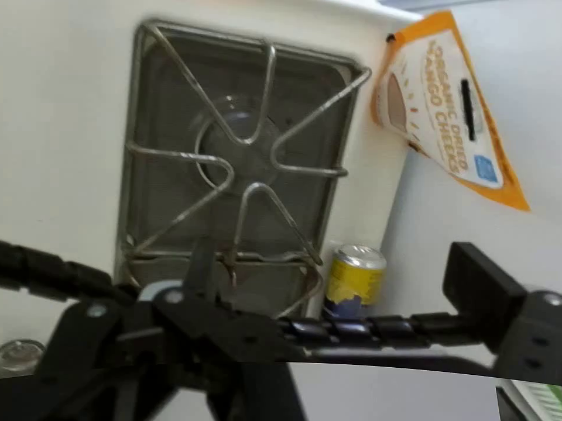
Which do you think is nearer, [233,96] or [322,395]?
[322,395]

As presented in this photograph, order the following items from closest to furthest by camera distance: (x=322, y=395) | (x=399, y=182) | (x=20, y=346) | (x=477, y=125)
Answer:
1. (x=322, y=395)
2. (x=477, y=125)
3. (x=20, y=346)
4. (x=399, y=182)

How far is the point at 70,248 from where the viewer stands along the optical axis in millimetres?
384

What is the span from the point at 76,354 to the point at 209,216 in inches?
13.11

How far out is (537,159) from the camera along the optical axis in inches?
14.74

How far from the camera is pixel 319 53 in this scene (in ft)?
1.339

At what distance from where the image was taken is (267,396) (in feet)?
0.256

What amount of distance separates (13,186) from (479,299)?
36.0 centimetres

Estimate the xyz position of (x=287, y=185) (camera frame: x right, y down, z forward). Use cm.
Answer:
(0.6, -2.5, 43.9)

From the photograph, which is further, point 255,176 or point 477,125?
point 255,176

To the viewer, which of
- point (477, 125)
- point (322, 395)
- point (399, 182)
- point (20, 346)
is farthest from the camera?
point (399, 182)

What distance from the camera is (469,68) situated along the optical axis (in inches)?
11.19

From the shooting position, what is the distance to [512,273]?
0.394m

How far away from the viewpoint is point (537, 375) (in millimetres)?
84

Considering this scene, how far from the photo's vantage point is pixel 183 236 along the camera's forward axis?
418mm

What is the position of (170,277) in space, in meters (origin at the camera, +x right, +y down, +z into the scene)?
(-0.113, 0.068, 0.428)

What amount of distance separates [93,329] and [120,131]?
30.2cm

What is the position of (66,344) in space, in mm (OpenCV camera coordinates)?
(-47, 30, 91)

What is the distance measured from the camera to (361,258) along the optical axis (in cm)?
46.0

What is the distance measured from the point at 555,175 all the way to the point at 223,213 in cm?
28.4

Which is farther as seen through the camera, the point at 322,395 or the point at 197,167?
the point at 197,167

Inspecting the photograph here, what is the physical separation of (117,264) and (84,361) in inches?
13.38
